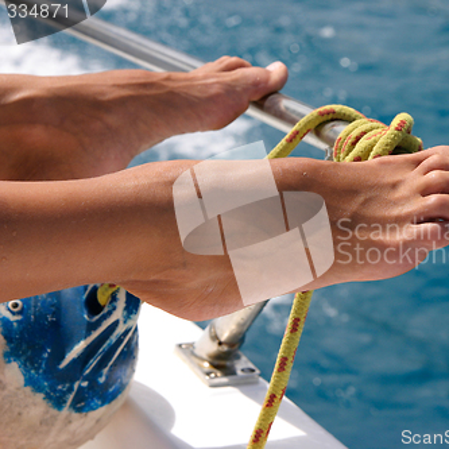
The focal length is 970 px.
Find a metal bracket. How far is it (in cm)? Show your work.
Pixel: (220, 372)
Endpoints: (175, 351), (258, 378)
Size in pixels = sqrt((258 - 175)^2 + (378 - 351)^2) = 87 px
True size ≈ 6.6 cm
Distance from the camera = focal length * true size / size in pixels = 970 * 6.6 / 87 = 73.6 cm
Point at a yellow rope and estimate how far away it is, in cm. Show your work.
Pixel: (343, 151)
Endpoints: (254, 448), (362, 116)
Size in pixels = sqrt((362 - 254)^2 + (448 - 116)^2) = 349 px
True size ≈ 23.0 cm
Distance from the camera = focal length * true size / size in pixels = 970 * 23.0 / 349 = 63.9 cm
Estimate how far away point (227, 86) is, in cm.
79.3
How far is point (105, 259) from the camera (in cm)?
54.8
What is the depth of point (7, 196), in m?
0.528
